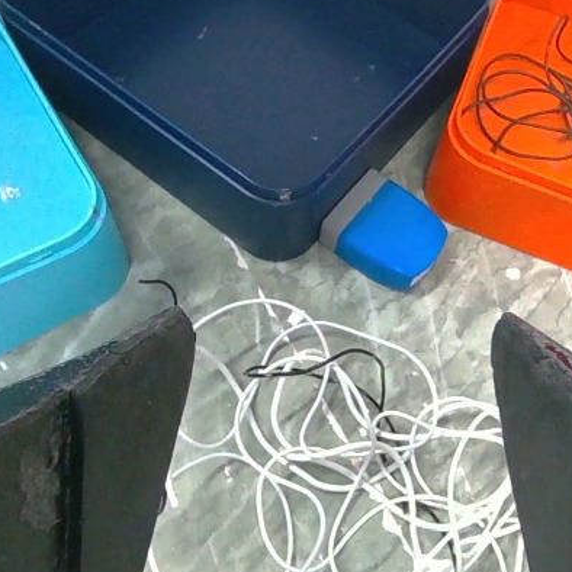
1. Imagine someone sliding the blue eraser over to the navy tray @ [246, 28]. Right or left, in the image?
left
2. quick one: in the image, would the blue eraser go down or up to get to the navy tray @ [246, 28]?
up
3. Is the blue eraser less than 2.4 centimeters wide from edge to edge?
no
